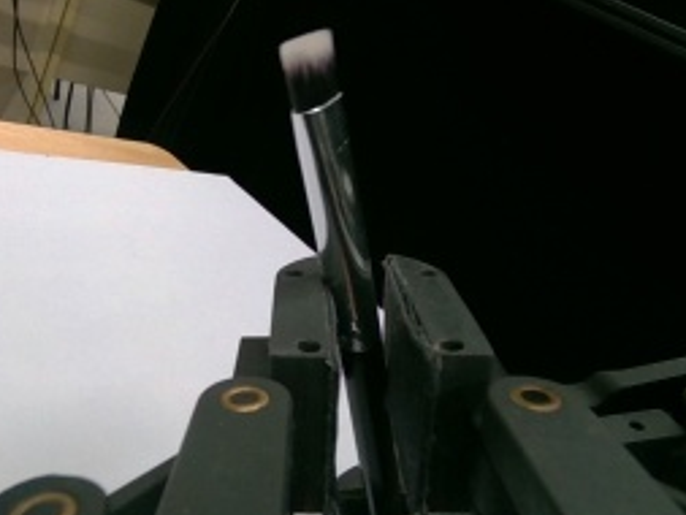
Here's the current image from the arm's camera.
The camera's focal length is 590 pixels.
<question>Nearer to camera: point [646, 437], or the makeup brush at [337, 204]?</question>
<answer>The makeup brush at [337, 204].</answer>
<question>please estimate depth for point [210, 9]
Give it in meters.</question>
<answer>1.345 meters.</answer>
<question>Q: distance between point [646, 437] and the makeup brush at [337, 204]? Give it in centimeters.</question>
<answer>10.4 centimeters.</answer>
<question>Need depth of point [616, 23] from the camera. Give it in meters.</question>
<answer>0.927 meters.</answer>
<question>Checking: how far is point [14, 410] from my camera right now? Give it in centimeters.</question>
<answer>22.3 centimeters.</answer>
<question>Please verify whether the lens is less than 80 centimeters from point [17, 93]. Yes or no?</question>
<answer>No.</answer>
